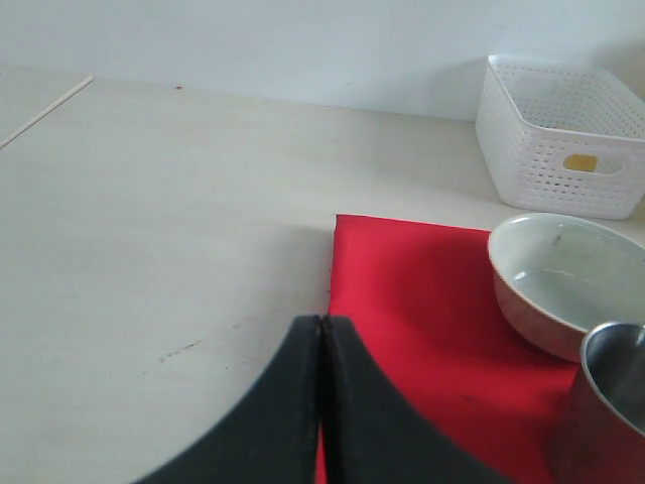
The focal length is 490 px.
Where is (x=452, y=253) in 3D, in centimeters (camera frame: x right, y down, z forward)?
(10.8, 2.8, 40.9)

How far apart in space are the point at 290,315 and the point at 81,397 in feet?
0.450

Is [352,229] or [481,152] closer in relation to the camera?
[352,229]

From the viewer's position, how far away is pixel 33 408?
28.0cm

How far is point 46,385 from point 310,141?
376 mm

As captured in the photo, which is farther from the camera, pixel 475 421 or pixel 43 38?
pixel 43 38

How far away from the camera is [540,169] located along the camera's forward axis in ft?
1.517

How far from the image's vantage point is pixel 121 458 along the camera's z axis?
0.261 m

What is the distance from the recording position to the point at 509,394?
0.300 meters

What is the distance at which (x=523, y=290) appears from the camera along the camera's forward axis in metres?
0.385

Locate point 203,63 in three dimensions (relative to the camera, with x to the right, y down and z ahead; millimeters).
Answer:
(-155, -206, 655)

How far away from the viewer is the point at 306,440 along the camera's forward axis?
69mm

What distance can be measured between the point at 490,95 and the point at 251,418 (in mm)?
570

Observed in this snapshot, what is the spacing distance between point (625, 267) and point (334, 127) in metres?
0.360

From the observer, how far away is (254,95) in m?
0.674

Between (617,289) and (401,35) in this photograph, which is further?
(401,35)

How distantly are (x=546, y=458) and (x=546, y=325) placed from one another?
77mm

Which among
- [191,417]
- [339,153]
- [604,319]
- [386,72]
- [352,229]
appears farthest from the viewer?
[386,72]

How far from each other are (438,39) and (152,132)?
356 millimetres

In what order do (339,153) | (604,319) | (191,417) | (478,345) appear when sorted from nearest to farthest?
(191,417) < (478,345) < (604,319) < (339,153)

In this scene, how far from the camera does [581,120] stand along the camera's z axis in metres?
0.612

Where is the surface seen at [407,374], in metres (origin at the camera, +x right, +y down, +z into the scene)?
(0.053, 0.095, 0.306)

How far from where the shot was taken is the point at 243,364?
0.314 m
